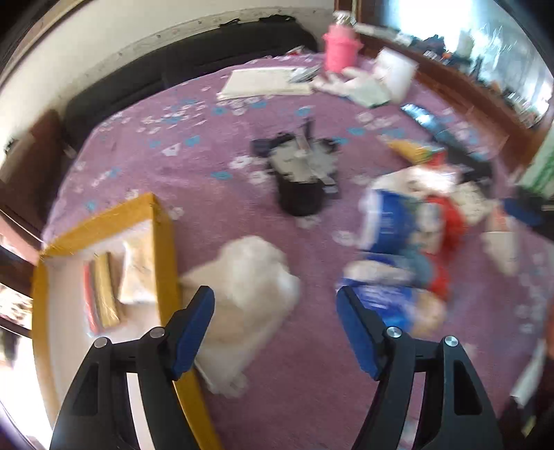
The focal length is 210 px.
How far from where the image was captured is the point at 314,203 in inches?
7.72

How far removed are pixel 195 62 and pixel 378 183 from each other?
1382mm

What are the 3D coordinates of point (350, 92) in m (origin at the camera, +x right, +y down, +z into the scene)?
(0.142, -0.264, 0.320)

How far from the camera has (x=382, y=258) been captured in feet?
0.523

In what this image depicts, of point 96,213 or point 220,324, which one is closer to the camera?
point 220,324

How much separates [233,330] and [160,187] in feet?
0.638

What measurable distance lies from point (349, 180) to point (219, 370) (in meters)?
0.232

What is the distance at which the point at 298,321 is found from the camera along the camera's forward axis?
158 millimetres

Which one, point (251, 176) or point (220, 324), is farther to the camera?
point (251, 176)

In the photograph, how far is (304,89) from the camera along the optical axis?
1.183ft

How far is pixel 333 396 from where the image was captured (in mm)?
124

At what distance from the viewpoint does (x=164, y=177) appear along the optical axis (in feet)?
0.797

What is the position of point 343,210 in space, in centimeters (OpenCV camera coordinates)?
(6.9, -2.3, 21.0)

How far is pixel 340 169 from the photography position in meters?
0.239

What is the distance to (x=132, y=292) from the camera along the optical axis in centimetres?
15.3

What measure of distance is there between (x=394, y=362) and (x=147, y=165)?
34.0 cm

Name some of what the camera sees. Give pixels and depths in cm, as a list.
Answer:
- purple flowered bedspread (215,149): 26.7 cm
- white fluffy bag (249,277): 15.5 cm
- red bag (450,225): 16.5 cm
- yellow box (163,242): 16.3 cm
- blue-white pack (388,222): 16.4 cm
